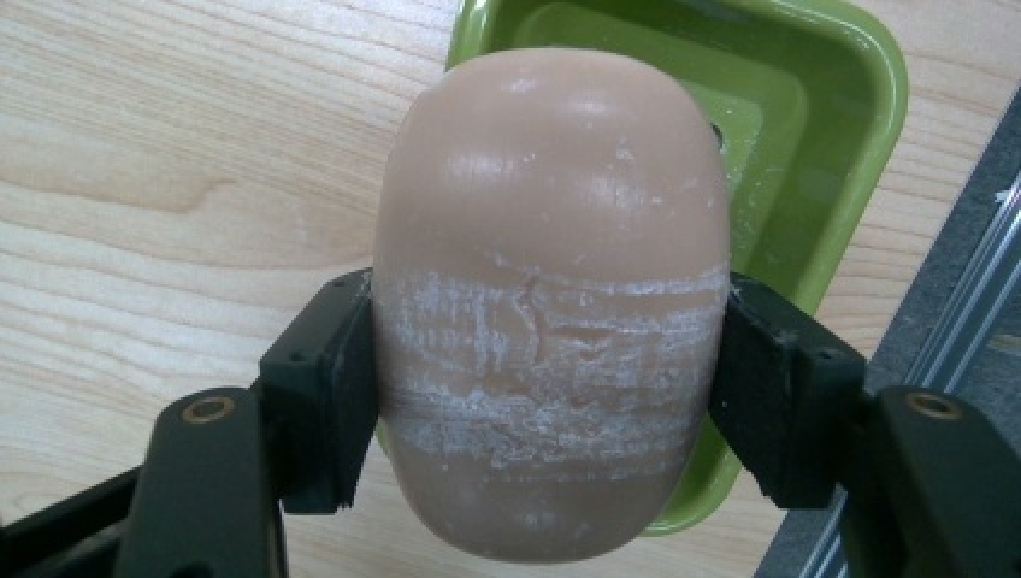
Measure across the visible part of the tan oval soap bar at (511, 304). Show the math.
Physical span ≈ 5.5 cm
Endpoints: (374, 304), (723, 304)
Apparent span = 723 − 374 = 349 px
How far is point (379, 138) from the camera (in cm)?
14.3
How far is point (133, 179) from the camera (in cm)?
14.7
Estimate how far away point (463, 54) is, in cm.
10.3
